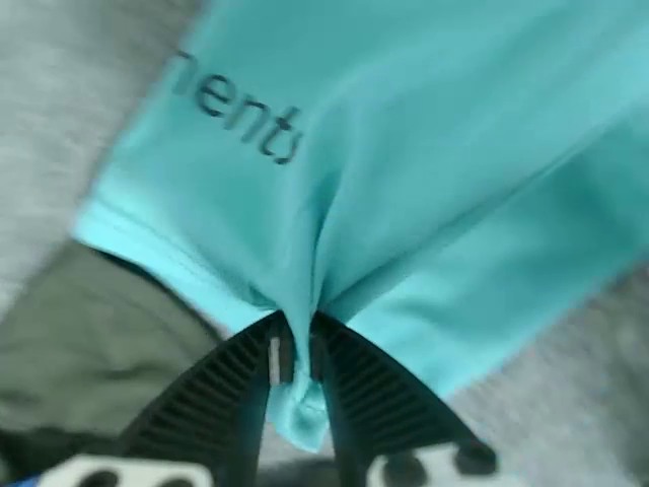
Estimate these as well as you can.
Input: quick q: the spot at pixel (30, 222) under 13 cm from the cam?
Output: no
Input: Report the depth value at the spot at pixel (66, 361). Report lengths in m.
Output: Around 0.181 m.
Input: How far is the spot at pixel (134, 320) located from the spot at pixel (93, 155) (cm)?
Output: Just about 6.1 cm.
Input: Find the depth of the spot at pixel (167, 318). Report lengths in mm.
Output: Approximately 173 mm.
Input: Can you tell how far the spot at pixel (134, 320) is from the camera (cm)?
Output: 17.3 cm, roughly.
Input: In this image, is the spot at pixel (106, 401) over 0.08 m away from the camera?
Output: yes
